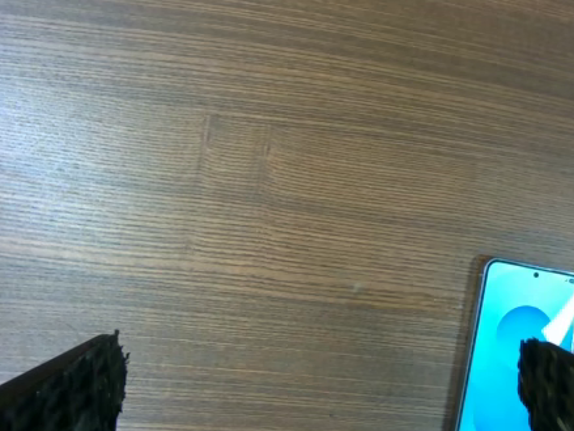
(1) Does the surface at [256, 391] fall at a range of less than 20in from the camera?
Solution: yes
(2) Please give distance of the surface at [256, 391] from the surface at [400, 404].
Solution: approximately 3.6in
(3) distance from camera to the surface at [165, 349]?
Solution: approximately 10.1in
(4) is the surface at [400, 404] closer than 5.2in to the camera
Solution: no
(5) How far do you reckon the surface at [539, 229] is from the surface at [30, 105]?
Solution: approximately 12.8in
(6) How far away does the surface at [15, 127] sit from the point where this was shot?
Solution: approximately 10.2in
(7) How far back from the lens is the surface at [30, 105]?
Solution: approximately 10.2in
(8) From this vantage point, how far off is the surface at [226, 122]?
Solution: approximately 10.4in
